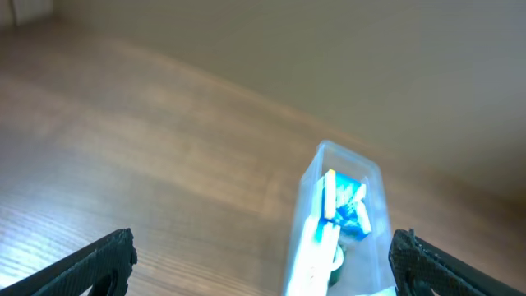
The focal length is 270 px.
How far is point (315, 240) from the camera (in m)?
0.402
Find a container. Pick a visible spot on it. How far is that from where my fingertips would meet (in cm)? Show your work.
Where the fingertips would meet: pixel (261, 242), depth ≈ 9.5 cm
Container: pixel (366, 275), depth ≈ 42.7 cm
Ahead = object depth - fingertip depth = 42.7 - 9.5 = 33.2 cm
Right of the fingertips ≈ 16.6 cm
Down from the fingertips ≈ 17.0 cm
Distance = √(ahead² + right² + down²) = √(33.2² + 16.6² + 17.0²) = 40.8 cm
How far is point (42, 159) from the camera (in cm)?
38.5
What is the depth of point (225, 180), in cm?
48.9
